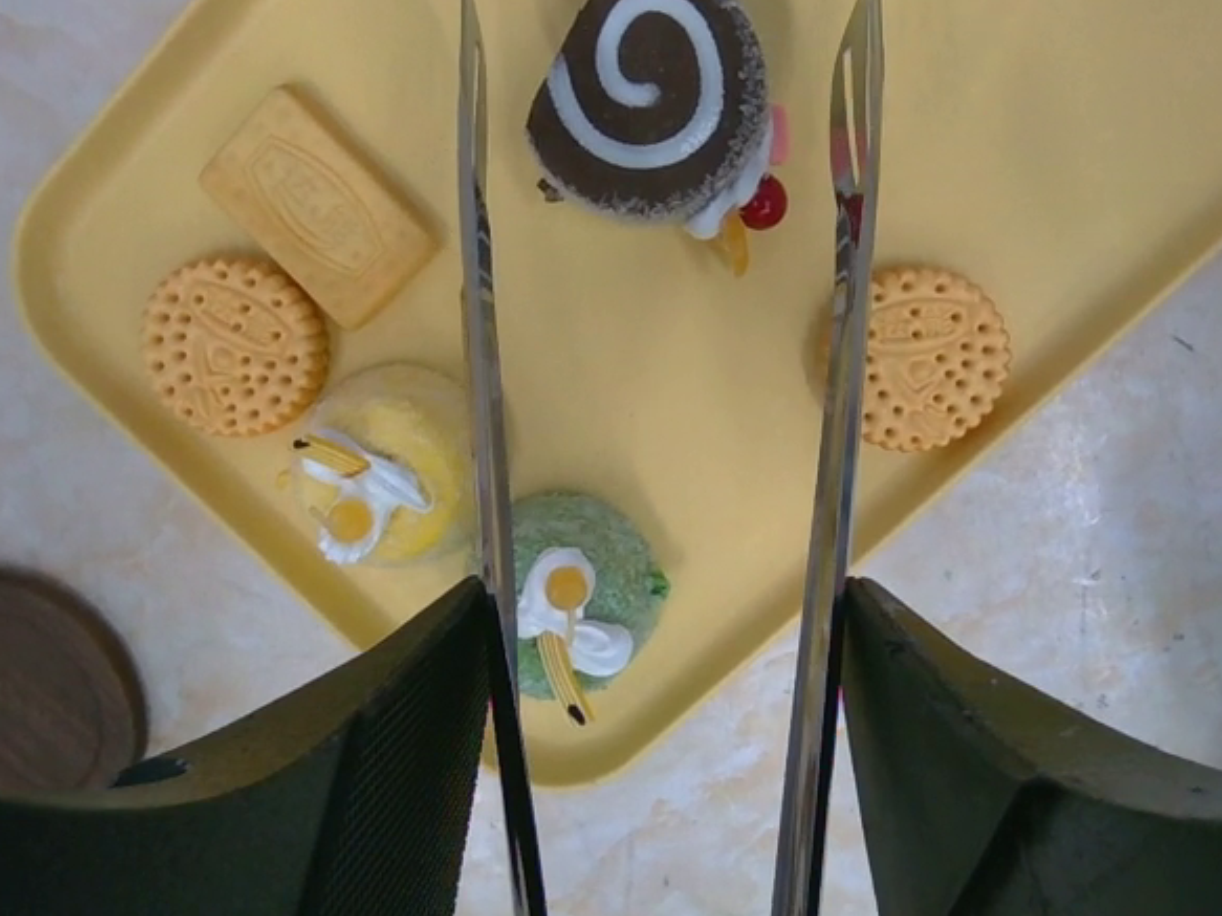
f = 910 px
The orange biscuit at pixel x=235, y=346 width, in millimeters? I'd estimate 49 mm.
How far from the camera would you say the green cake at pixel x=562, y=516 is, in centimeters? About 24.1 cm from the camera.
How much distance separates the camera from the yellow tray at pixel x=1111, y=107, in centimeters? It's roughly 23.0 cm from the lens.
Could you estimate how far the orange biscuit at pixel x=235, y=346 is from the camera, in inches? The depth is 9.4 in.
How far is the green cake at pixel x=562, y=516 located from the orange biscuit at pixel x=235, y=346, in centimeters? About 9.7 cm, straight-line.
